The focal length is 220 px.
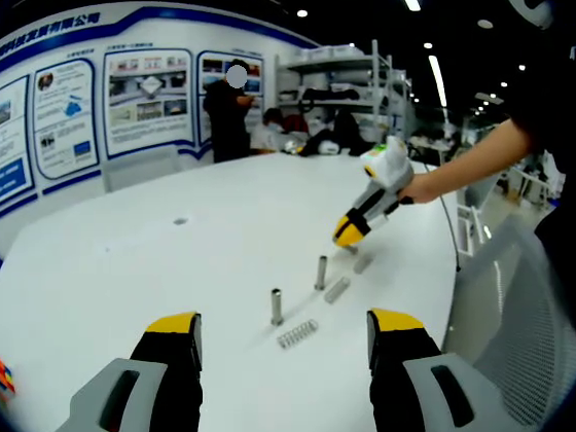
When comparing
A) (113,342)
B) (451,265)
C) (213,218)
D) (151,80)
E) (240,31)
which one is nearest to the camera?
(113,342)

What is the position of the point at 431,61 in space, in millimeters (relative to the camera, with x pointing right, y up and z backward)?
(3316, 3475, -3201)

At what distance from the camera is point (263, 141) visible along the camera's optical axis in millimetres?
2422

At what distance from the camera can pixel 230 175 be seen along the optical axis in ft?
3.056

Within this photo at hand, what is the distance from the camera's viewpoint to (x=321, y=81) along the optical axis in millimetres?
3134

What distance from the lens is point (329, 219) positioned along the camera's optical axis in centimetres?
54.0

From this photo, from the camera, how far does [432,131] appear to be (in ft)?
12.916

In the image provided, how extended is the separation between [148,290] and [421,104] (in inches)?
220.51

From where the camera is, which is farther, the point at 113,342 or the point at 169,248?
the point at 169,248

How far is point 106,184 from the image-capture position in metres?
0.763

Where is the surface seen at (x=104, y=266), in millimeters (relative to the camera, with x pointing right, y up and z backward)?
(-375, -108, -322)

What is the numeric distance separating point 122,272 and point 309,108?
2790 mm

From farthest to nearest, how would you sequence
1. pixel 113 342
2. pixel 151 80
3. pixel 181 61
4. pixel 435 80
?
pixel 435 80
pixel 181 61
pixel 151 80
pixel 113 342

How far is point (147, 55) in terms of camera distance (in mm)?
1339

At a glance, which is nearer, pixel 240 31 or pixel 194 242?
pixel 194 242

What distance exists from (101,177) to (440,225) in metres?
2.373

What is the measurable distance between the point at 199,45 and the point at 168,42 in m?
0.365

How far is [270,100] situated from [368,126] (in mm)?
1359

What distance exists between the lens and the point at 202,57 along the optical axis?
1.767m

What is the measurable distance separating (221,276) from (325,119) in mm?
2846

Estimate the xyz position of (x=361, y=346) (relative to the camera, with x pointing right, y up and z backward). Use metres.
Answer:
(0.092, -0.160, -0.223)

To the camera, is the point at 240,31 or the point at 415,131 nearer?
the point at 240,31

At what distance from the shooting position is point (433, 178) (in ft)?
0.976
